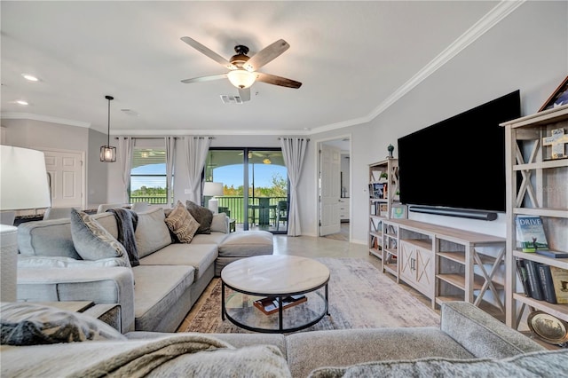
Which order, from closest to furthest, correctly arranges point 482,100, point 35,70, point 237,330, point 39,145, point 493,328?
1. point 493,328
2. point 237,330
3. point 482,100
4. point 35,70
5. point 39,145

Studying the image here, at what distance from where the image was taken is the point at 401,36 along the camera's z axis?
2.22 meters

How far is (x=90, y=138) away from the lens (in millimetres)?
5266

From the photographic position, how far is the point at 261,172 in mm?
5906

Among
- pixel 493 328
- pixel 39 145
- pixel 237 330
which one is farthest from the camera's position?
pixel 39 145

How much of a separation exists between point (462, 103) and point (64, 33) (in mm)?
4031

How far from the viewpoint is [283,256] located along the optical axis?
239cm

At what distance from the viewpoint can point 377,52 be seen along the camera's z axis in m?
2.49

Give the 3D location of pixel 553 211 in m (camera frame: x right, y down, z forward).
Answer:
(1.59, 0.13, 1.35)

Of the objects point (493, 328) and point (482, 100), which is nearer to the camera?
point (493, 328)

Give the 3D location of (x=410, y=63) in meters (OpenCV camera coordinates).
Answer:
(1.51, -1.50, 2.71)

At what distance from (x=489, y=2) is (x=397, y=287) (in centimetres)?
278

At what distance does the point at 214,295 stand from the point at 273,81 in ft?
7.78

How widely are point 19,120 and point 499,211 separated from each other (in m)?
7.65

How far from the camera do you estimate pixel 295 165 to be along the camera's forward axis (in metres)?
5.63

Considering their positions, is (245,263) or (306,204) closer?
(245,263)

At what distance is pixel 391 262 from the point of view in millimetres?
3297

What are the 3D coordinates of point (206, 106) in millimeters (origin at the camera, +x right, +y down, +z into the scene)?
(-1412, -1492, 4133)

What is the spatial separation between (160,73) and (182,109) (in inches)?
54.4

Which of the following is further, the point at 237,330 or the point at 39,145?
the point at 39,145

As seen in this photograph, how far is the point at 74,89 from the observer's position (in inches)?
134

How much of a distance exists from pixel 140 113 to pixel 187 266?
3.77 m

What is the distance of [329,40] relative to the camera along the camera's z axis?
2.28 meters
